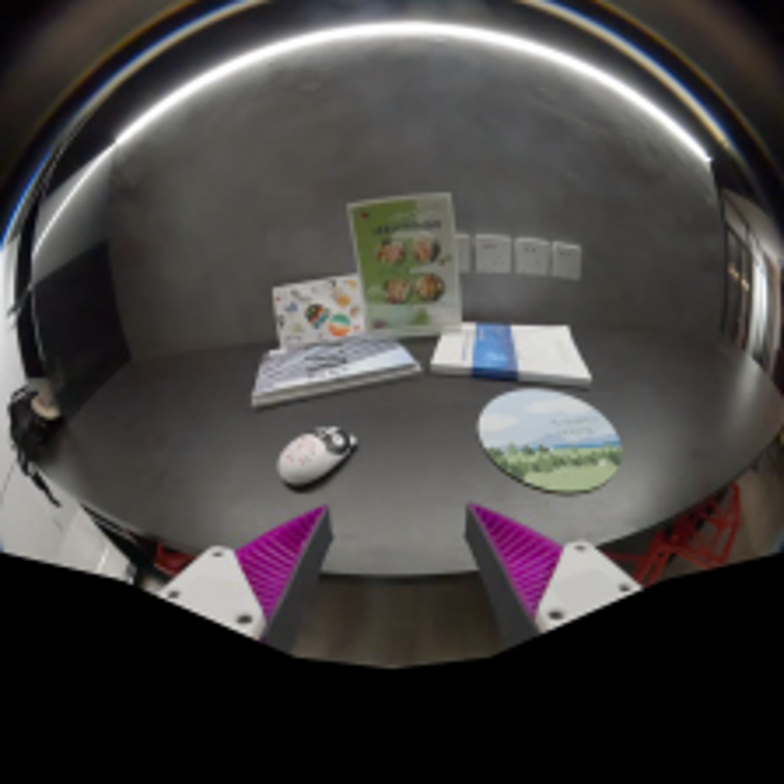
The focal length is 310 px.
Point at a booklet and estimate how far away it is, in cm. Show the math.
Location: (330, 351)
Edges: (256, 381), (407, 351)
Apparent size = √((407 − 256)² + (381 − 351)²) = 154 px
Real size ≈ 30.2 cm
Depth = focal length × real size ÷ apparent size = 310 × 30.2 ÷ 154 = 60.8 cm
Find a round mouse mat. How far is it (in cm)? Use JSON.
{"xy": [551, 439], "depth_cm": 36.5}
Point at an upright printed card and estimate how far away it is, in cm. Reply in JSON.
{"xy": [400, 253], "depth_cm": 59.2}
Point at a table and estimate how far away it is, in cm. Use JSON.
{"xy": [211, 404], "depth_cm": 51.2}
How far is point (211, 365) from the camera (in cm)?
67.6
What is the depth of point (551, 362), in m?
0.517
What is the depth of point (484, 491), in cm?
30.9
